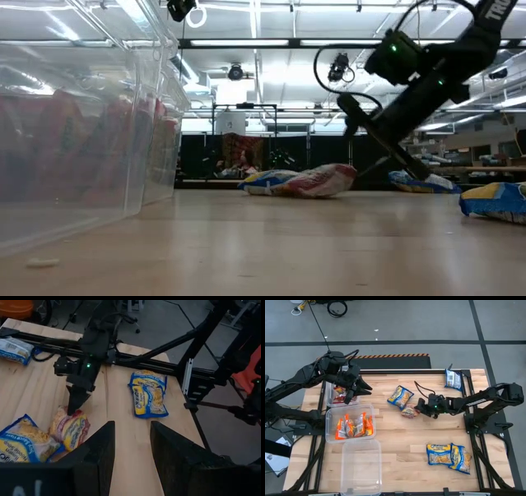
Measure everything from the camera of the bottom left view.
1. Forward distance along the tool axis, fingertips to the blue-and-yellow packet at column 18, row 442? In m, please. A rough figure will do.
The blue-and-yellow packet at column 18, row 442 is 0.23 m ahead.
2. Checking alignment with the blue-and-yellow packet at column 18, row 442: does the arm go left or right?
Left, that's it.
